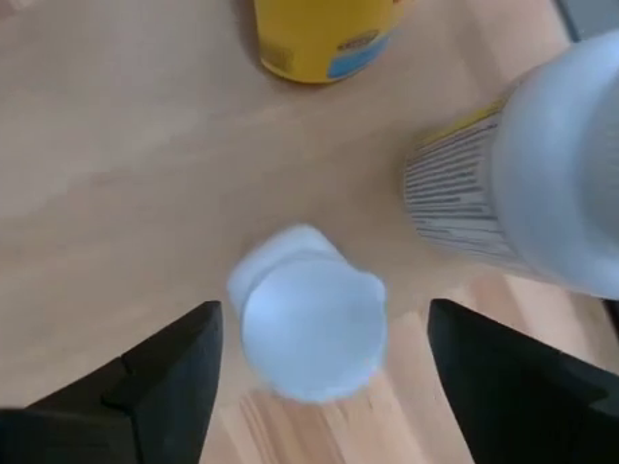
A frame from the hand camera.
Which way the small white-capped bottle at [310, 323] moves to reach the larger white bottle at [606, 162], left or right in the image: right.
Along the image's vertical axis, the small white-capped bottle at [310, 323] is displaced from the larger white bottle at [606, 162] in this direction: down.
